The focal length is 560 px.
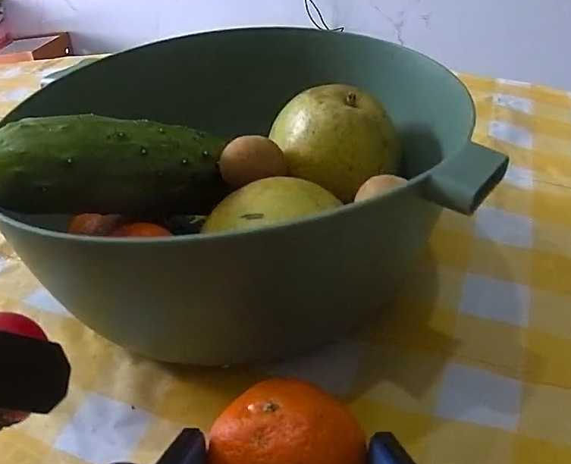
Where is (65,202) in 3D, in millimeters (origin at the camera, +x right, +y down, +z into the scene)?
(-72, -11, 179)

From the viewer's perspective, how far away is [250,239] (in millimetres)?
138

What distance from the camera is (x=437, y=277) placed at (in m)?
0.241

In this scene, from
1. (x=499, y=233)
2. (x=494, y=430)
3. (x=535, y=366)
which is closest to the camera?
(x=494, y=430)

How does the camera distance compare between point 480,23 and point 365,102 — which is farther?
point 480,23

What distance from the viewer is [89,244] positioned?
142 mm

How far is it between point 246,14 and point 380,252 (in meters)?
1.620

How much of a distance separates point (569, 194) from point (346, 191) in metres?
0.150

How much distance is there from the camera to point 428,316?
0.221 metres

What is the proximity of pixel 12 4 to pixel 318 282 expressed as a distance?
7.168ft

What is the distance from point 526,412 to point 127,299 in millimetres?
139

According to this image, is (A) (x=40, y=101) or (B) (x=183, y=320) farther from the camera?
(A) (x=40, y=101)

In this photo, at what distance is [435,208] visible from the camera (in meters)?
0.171

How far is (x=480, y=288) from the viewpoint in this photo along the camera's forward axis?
0.233 meters

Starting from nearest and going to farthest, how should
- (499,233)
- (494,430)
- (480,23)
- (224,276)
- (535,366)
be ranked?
(224,276), (494,430), (535,366), (499,233), (480,23)

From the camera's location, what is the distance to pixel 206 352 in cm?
17.9

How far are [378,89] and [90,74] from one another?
0.461 feet

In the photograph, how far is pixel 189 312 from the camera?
159mm

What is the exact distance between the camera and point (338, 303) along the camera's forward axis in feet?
0.566

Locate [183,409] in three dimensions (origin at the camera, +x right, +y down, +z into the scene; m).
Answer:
(-0.036, 0.062, 0.191)

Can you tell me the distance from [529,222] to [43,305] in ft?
0.781

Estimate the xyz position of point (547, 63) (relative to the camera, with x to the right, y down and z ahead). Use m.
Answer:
(0.715, -0.488, 1.414)
